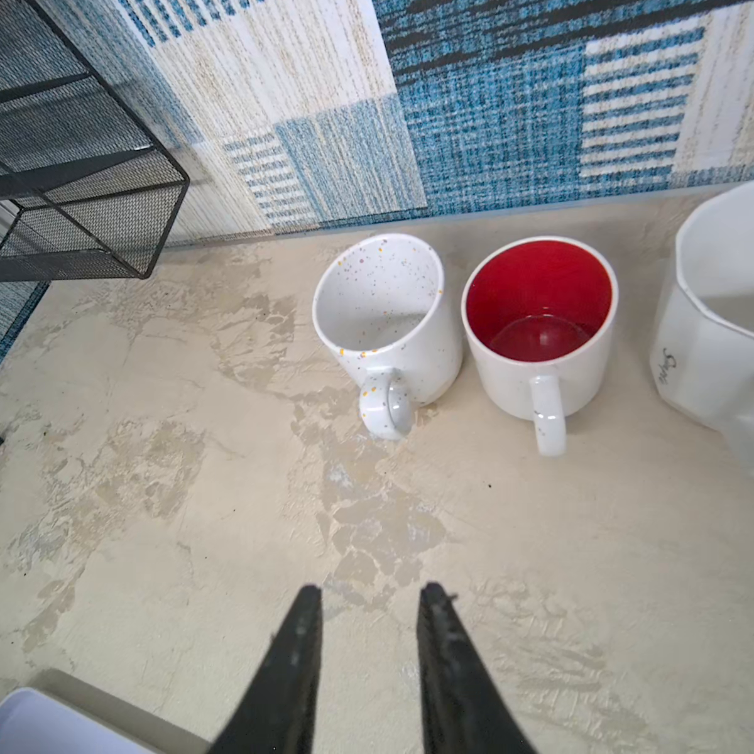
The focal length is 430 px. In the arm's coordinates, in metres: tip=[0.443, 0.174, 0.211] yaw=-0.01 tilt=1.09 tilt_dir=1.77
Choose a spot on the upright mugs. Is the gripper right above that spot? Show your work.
Upright mugs: at (538, 339)
Spot straight below the gripper: (486, 646)
Error right in the picture ≈ 0.067 m
Error up in the picture ≈ 0.177 m
Picture right, in the arm's axes = (cos(yaw), sin(yaw)) = (cos(-0.01), sin(-0.01)) = (1.000, -0.010)
Picture up, in the arm's axes = (-sin(yaw), cos(yaw)) = (0.010, 1.000)
Move = error right * picture right + error up * picture up = 0.067 * (1.000, -0.010) + 0.177 * (0.010, 1.000) = (0.069, 0.176) m
New position = tip + move = (0.443, 0.174) + (0.069, 0.176) = (0.512, 0.350) m
Distance to move = sqrt(0.069^2 + 0.176^2) = 0.189 m
Lined up (within 0.02 m)? 0.189 >= 0.02, so no
